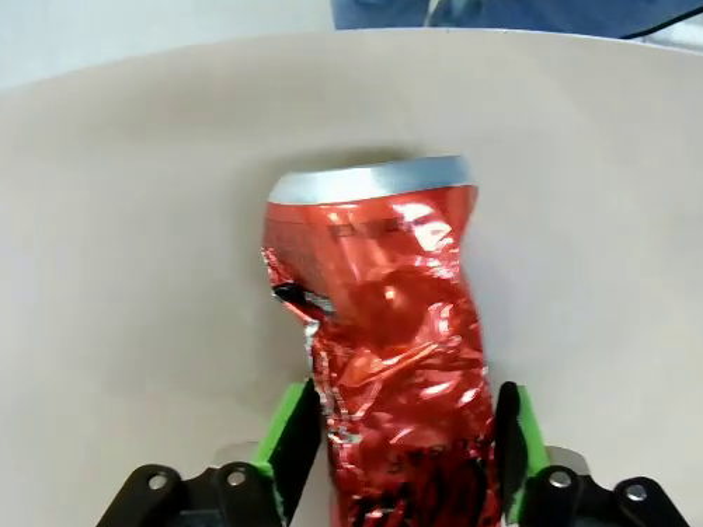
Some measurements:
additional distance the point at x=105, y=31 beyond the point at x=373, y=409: 74.9cm.
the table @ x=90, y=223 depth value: 13.9cm.
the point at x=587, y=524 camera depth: 8.8cm.
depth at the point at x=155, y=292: 14.4cm.
